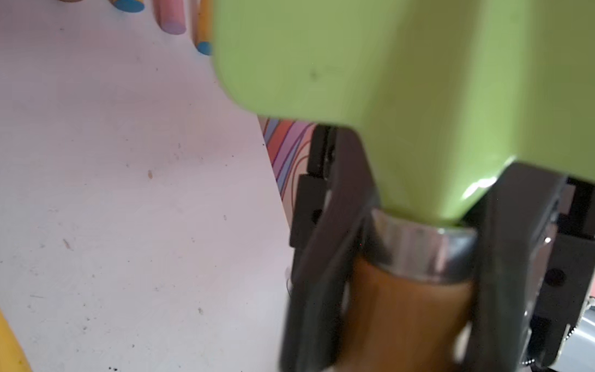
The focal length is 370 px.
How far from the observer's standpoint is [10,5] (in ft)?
0.91

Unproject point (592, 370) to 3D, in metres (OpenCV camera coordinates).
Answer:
(0.253, 0.148, 0.269)

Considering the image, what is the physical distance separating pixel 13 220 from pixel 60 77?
109 millimetres

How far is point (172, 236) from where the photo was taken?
1.212ft

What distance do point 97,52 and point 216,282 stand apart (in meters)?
0.23

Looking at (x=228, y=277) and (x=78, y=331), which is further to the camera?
(x=228, y=277)

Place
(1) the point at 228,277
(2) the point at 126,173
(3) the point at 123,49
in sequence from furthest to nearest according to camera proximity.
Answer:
(1) the point at 228,277 > (3) the point at 123,49 > (2) the point at 126,173

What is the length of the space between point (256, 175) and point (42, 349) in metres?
0.38

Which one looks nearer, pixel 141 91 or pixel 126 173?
pixel 126 173

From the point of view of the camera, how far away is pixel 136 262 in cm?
32.0

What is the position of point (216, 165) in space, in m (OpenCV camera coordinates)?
(-0.098, -0.021, 0.479)

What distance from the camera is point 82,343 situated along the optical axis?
0.26 m

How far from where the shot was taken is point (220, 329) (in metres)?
0.40

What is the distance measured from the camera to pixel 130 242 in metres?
0.32

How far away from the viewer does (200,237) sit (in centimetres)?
41.4

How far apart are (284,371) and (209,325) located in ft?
1.18

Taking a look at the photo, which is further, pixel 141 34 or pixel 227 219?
pixel 227 219

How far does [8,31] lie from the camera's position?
27.2cm

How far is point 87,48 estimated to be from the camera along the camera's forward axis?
332mm

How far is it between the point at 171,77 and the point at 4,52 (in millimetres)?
181

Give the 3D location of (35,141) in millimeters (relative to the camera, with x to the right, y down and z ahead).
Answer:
(-168, -25, 268)

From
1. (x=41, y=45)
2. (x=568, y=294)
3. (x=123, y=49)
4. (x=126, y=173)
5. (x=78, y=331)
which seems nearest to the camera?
(x=568, y=294)

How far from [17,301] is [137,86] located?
210 millimetres
